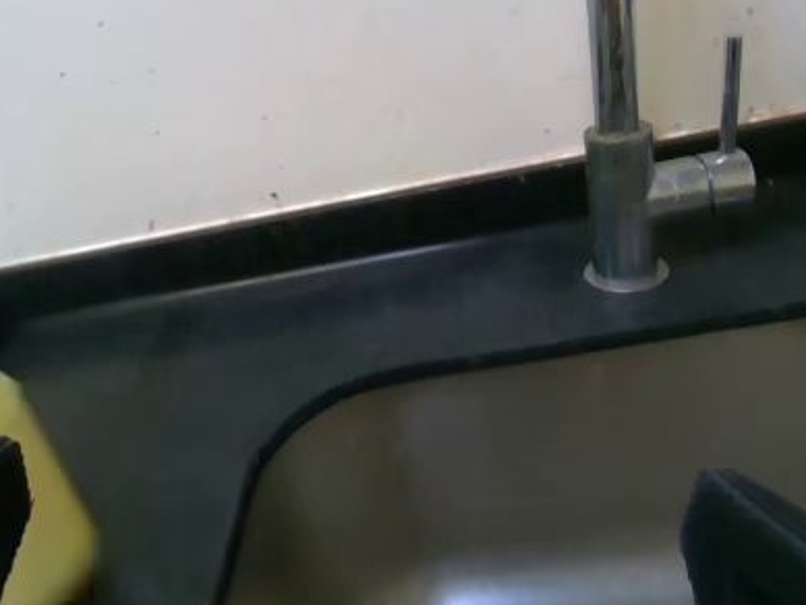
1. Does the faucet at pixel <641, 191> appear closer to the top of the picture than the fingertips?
Yes.
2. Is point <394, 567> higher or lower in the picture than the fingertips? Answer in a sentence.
Point <394, 567> is lower in the picture.
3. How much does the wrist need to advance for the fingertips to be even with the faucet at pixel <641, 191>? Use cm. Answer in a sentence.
Ignoring sideways offset, the faucet at pixel <641, 191> is ahead of the fingertips along the gripper's axis by 27.9 cm.
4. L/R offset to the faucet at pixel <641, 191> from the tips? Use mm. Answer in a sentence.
Lining my fingers up with the faucet at pixel <641, 191> takes a sideways move of 153 mm right.
